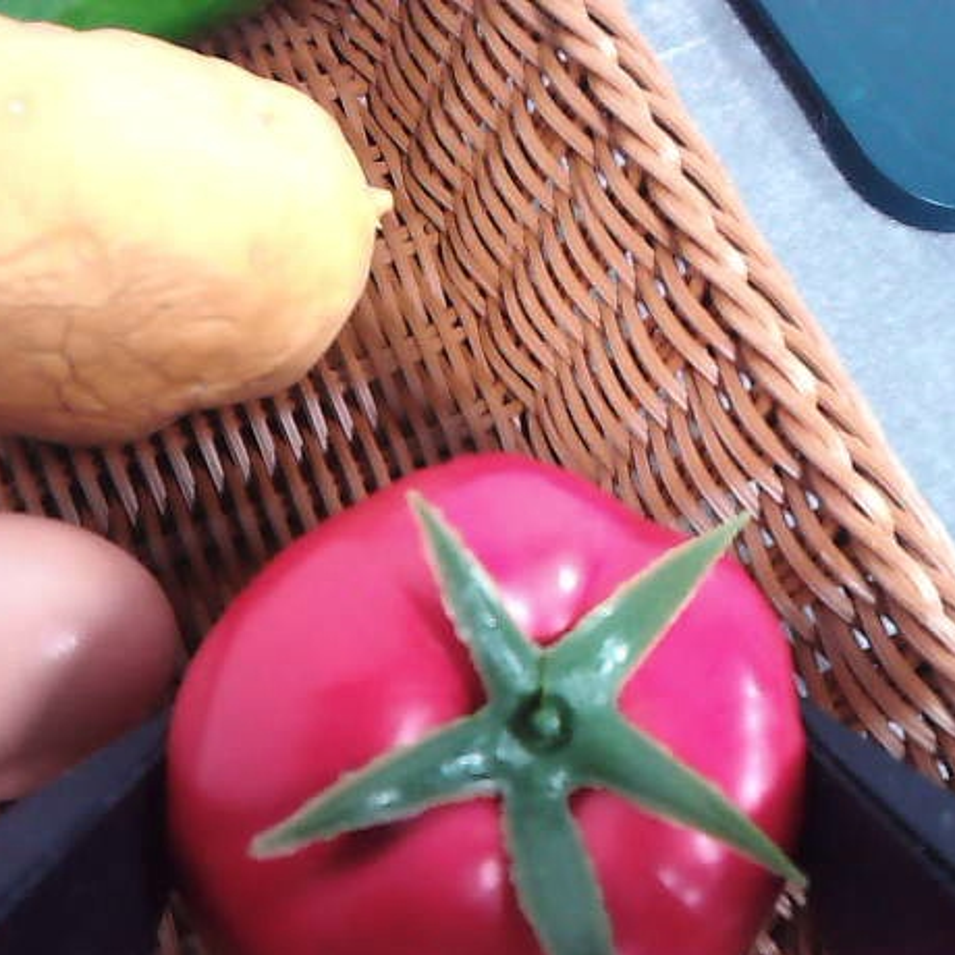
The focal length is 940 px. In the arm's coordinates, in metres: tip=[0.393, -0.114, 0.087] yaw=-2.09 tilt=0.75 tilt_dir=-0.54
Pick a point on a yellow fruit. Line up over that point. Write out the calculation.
Yellow fruit: at (61, 219)
Where the gripper would land: (496, 725)
Error right in the image ≈ -0.061 m
Error up in the image ≈ 0.068 m
Image right, in the arm's axes = (cos(yaw), sin(yaw)) = (cos(-2.09), sin(-2.09)) = (-0.496, -0.868)
Image up, in the arm's axes = (-sin(yaw), cos(yaw)) = (0.868, -0.496)
Move = error right * image right + error up * image up = -0.061 * (-0.496, -0.868) + 0.068 * (0.868, -0.496) = (0.089, 0.019) m
Target = tip + move = (0.393, -0.114) + (0.089, 0.019) = (0.482, -0.095) m
Length of the move = sqrt(0.089^2 + 0.019^2) = 0.091 m
Lined up to begin with (within 0.02 m)? 0.091 >= 0.02, so no
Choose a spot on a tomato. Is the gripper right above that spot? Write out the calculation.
Tomato: at (495, 750)
Where the gripper would land: (496, 725)
Error right in the image ≈ -0.001 m
Error up in the image ≈ -0.006 m
Image right, in the arm's axes = (cos(yaw), sin(yaw)) = (cos(-2.09), sin(-2.09)) = (-0.496, -0.868)
Image up, in the arm's axes = (-sin(yaw), cos(yaw)) = (0.868, -0.496)
Move = error right * image right + error up * image up = -0.001 * (-0.496, -0.868) + (-0.006) * (0.868, -0.496) = (-0.005, 0.004) m
Target = tip + move = (0.393, -0.114) + (-0.005, 0.004) = (0.388, -0.110) m
Length of the move = sqrt((-0.005)^2 + 0.004^2) = 0.006 m
Lined up (within 0.02 m)? 0.006 < 0.02, so yes
